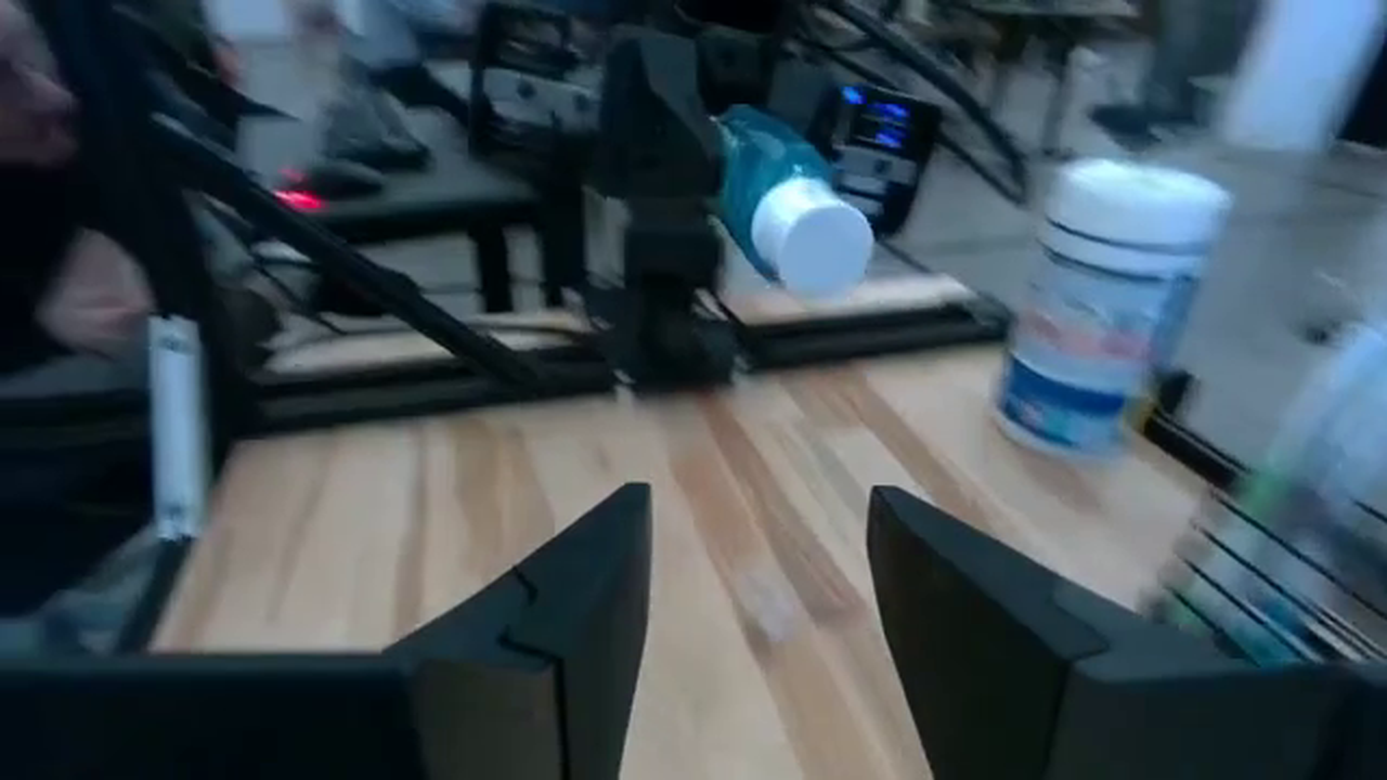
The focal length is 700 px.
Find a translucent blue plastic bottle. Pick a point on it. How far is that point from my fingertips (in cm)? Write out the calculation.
Where the fingertips would meet: pixel (763, 512), depth ~ 10.9 cm
Translucent blue plastic bottle: pixel (802, 235), depth ~ 15.4 cm
Ahead = object depth - fingertip depth = 15.4 - 10.9 = 4.5 cm
Right of the fingertips ~ 1.3 cm
Down from the fingertips ~ -5.3 cm
Total distance = sqrt(ahead**2 + right**2 + down**2) = sqrt(4.5**2 + 1.3**2 + (-5.3)**2) = 7.1 cm
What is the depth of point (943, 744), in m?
0.080
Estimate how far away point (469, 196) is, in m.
0.894
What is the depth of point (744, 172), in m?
0.185
